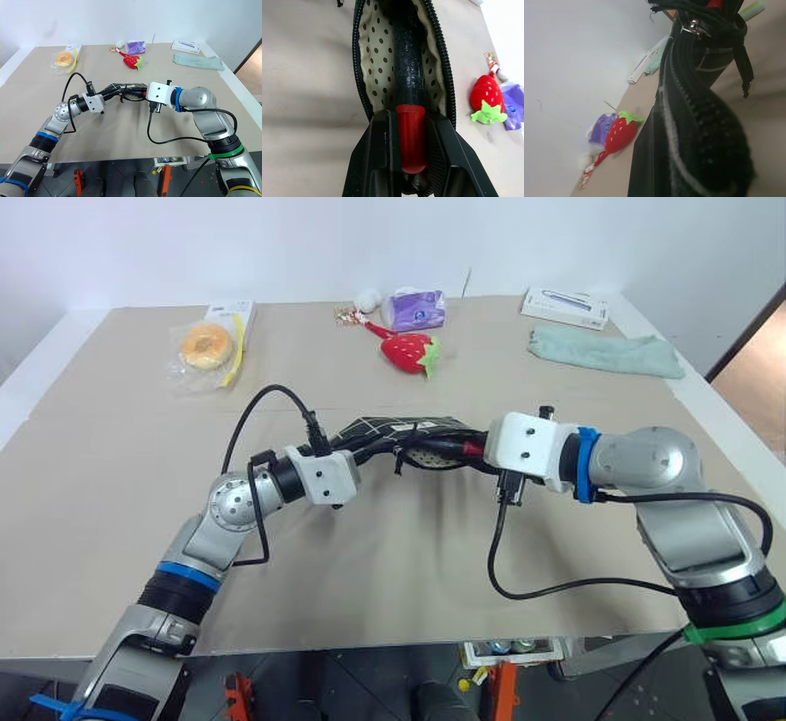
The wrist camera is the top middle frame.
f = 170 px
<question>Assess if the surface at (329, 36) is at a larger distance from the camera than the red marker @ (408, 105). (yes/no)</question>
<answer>Yes</answer>
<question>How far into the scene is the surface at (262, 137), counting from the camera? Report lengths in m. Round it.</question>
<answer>Estimated at 0.14 metres.</answer>
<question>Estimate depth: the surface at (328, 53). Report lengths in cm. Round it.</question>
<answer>That's 19 centimetres.</answer>
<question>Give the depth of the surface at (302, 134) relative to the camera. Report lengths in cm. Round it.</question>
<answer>Roughly 16 centimetres from the viewpoint.</answer>
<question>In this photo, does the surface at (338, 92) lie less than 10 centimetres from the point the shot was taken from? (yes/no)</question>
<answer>No</answer>
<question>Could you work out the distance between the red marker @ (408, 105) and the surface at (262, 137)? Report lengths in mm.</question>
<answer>approx 128 millimetres</answer>
